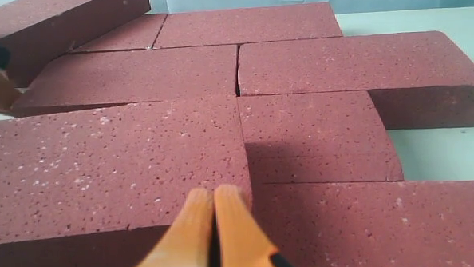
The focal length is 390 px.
- range to the speckled brick at <313, 137>: 33.0cm
- hand lateral shift for the speckled brick at <313, 137>: Right by 8.3cm
